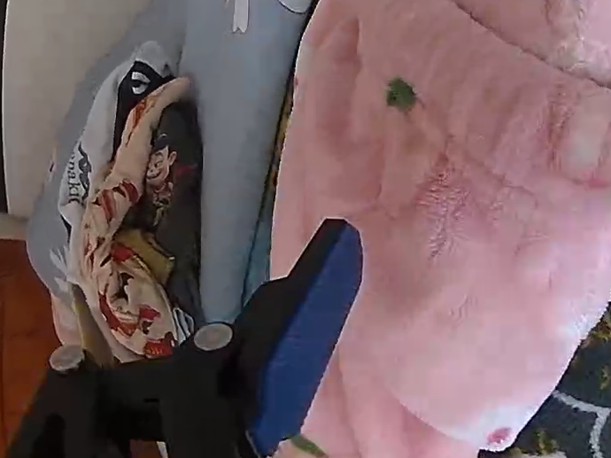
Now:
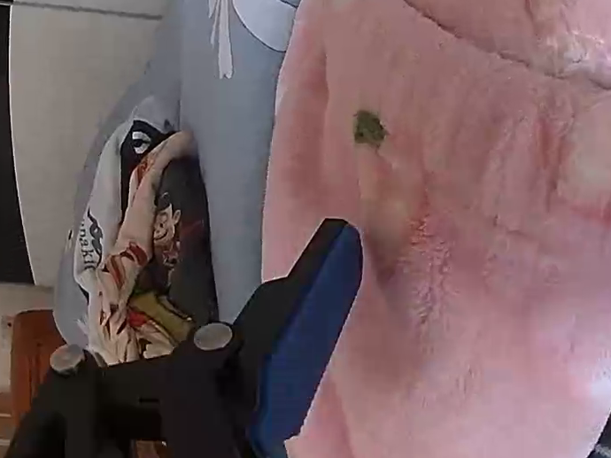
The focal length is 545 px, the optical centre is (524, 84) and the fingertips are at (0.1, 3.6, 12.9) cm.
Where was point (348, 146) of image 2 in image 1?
[378, 110]
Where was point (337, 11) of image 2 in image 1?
out of view
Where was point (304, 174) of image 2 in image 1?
[330, 133]
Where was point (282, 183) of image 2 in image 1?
[307, 140]
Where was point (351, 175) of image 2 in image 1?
[379, 135]
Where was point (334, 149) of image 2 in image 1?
[363, 112]
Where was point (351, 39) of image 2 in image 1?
[389, 19]
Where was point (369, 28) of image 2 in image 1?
[408, 12]
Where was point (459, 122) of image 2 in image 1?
[481, 98]
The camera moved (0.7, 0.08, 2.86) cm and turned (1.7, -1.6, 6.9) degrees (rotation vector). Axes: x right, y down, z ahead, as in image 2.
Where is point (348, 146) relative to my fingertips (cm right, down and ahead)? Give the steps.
In image 1: (378, 110)
Lens distortion: small
Corrected for the turn = (378, 110) rotated by (-1.7, 1.6, -6.9) degrees = (399, 142)
Disparity in x = 399 − 348 = 51 px
Pixels from centre = 399 − 524 = -125 px
Depth = (focal length × move right − pixels from centre × move ahead) ÷ disparity = (545 × 0.7 − (-125) × 2.86) ÷ 51 = (381.5 − (-357.5)) ÷ 51 = 739 ÷ 51 = 14.5 cm
Right of the camera ≈ -4.9 cm
Down from the camera ≈ 1.7 cm
From the fingertips = (right, down, depth) − fingertips = (-4.9, 1.7, 14.5) − (0.1, 3.6, 12.9) = (-5.0, -1.9, 1.6) cm
Between the fingers? no
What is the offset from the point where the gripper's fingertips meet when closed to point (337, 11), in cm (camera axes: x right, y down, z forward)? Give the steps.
In image 1: out of view, so can't triangulate
Depth by eye ≈ 15.0 cm
Right of the camera ≈ -5.4 cm
Down from the camera ≈ -2.1 cm
From the fingertips = (right, down, depth) − fingertips = (-5.4, -2.1, 15.0) − (0.1, 3.6, 12.9) = (-5.5, -5.7, 2.1) cm
Between the fingers? no
